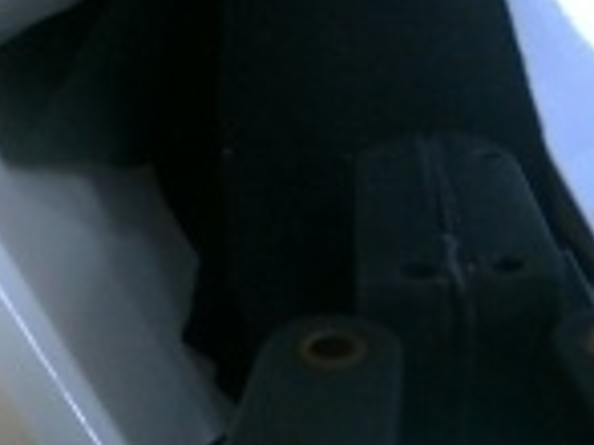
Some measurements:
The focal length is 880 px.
(1) Give an estimate of the distance between the point at (575,6) and the point at (151,426). Give it in centimetres. Roughly is fine.
Solution: 11 centimeters
(2) How far from the camera would you say the point at (151,426) is (centimetres)? Roughly is fine.
Solution: 10 centimeters
(3) Identify the one closer to the camera: the point at (575,6) or the point at (462,305).
Solution: the point at (462,305)
